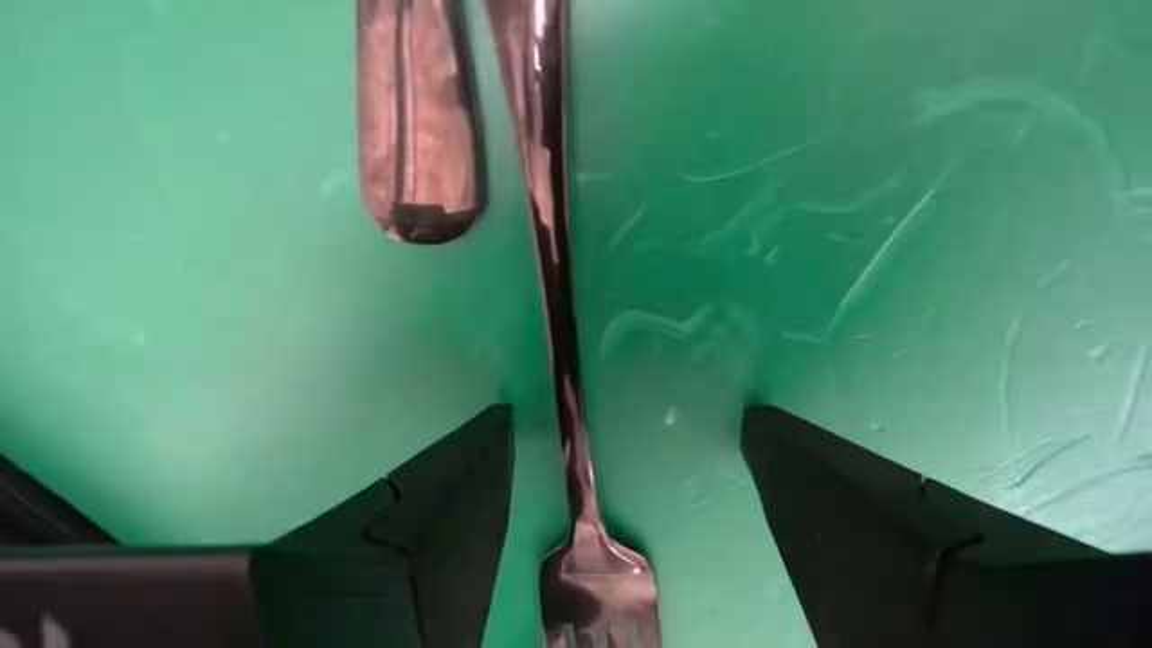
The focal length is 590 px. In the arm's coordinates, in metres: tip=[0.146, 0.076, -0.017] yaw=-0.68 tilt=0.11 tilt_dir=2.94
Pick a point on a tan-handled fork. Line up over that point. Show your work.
Tan-handled fork: at (598, 582)
Going straight down, the gripper lands at: (635, 431)
Offset right in the image: about -0.006 m
Offset up in the image: about -0.027 m
Image right, in the arm's axes = (cos(yaw), sin(yaw)) = (cos(-0.68), sin(-0.68)) = (0.778, -0.629)
Image up, in the arm's axes = (-sin(yaw), cos(yaw)) = (0.629, 0.778)
Move = offset right * image right + offset up * image up = -0.006 * (0.778, -0.629) + (-0.027) * (0.629, 0.778) = (-0.022, -0.017) m
New position = tip + move = (0.146, 0.076) + (-0.022, -0.017) = (0.124, 0.059) m
Distance to move = sqrt((-0.022)^2 + (-0.017)^2) = 0.028 m
Lined up before the move (within 0.02 m)? 0.028 >= 0.02, so no
